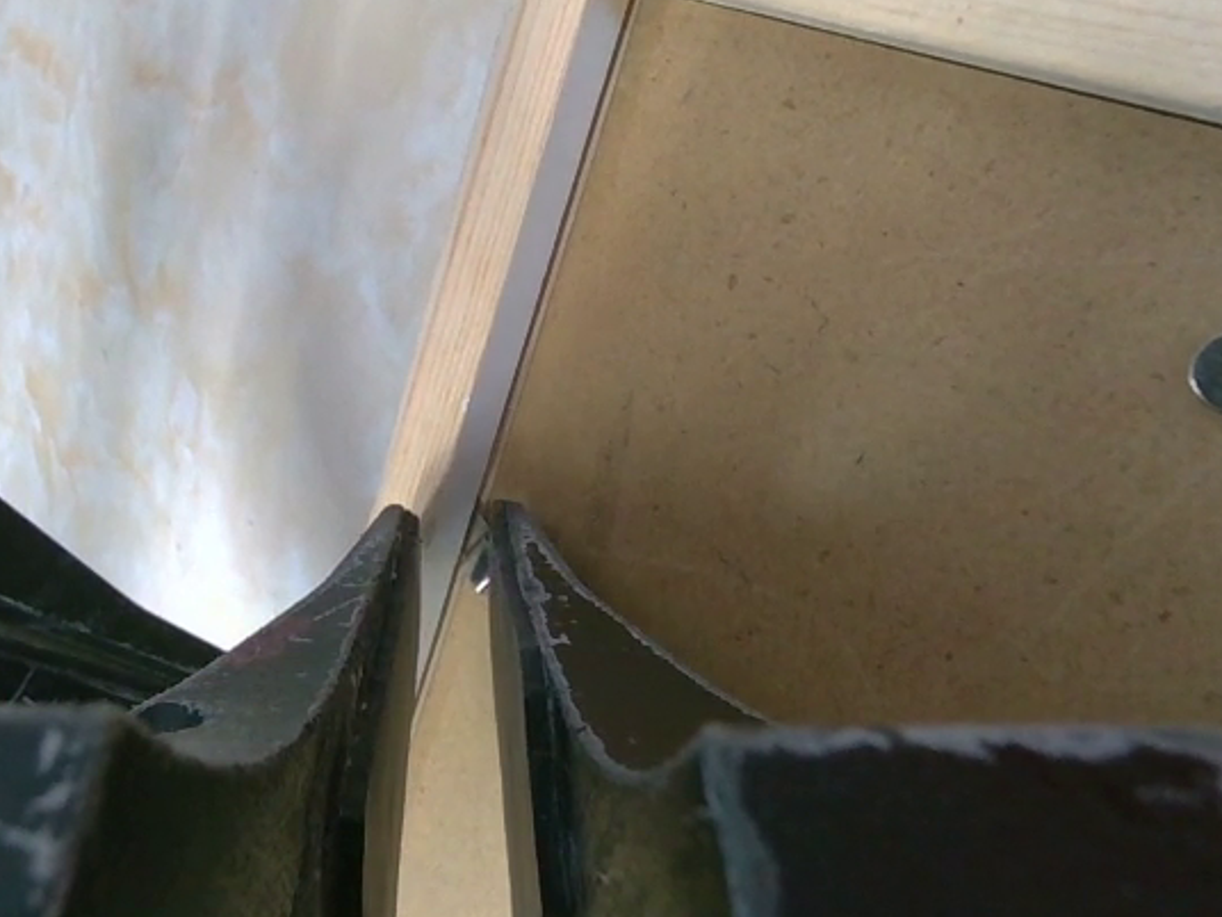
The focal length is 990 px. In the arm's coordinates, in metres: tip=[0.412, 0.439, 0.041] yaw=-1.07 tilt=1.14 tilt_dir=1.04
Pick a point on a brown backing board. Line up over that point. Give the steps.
Brown backing board: at (867, 457)
Where the gripper would land: (474, 519)
Gap right in the picture: about 0.060 m
Gap up in the picture: about 0.012 m
Picture right, in the arm's axes = (cos(yaw), sin(yaw)) = (cos(-1.07), sin(-1.07)) = (0.480, -0.877)
Picture up, in the arm's axes = (-sin(yaw), cos(yaw)) = (0.877, 0.480)
Move = gap right * picture right + gap up * picture up = 0.060 * (0.480, -0.877) + 0.012 * (0.877, 0.480) = (0.039, -0.047) m
Target = tip + move = (0.412, 0.439) + (0.039, -0.047) = (0.451, 0.392) m
Length of the move = sqrt(0.039^2 + (-0.047)^2) = 0.061 m
Lined up before moving (within 0.02 m)? 0.061 >= 0.02, so no
